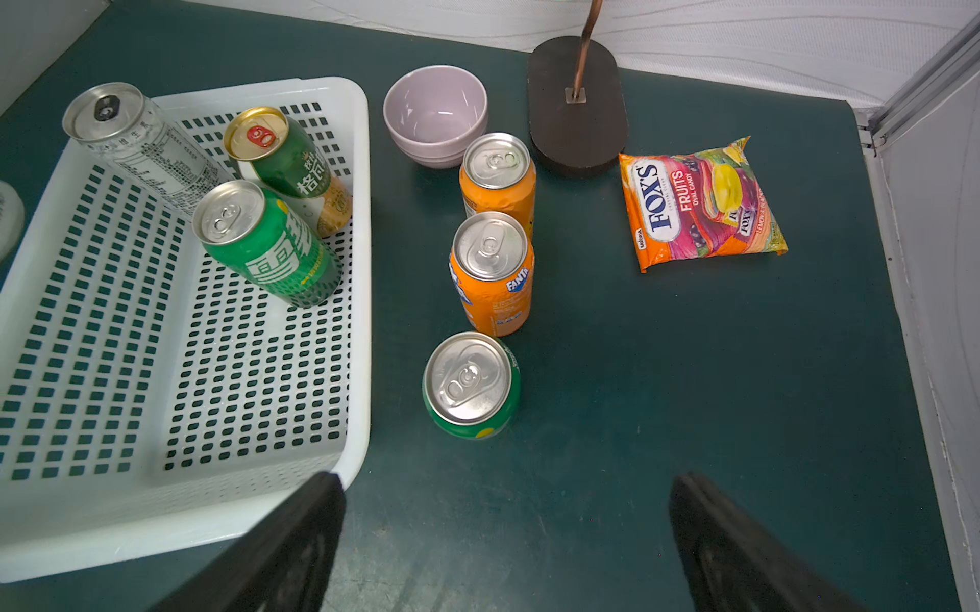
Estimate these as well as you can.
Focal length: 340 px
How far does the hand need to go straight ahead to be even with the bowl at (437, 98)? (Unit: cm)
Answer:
about 42.6 centimeters
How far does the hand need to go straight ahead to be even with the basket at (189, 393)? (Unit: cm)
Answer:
about 19.2 centimeters
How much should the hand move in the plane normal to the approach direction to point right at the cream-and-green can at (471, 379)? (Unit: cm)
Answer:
left 1.9 centimeters; down 5.6 centimeters
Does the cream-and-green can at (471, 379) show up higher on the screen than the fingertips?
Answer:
yes
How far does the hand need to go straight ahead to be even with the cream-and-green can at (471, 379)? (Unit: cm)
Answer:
about 11.7 centimeters
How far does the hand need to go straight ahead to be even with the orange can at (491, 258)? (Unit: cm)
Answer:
about 18.1 centimeters
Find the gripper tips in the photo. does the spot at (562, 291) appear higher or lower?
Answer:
higher
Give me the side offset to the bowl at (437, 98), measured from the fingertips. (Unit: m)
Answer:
left 0.080 meters
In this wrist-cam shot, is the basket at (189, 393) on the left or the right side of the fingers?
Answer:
left
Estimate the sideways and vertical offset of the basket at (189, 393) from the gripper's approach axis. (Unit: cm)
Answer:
left 29.9 centimeters; down 13.4 centimeters
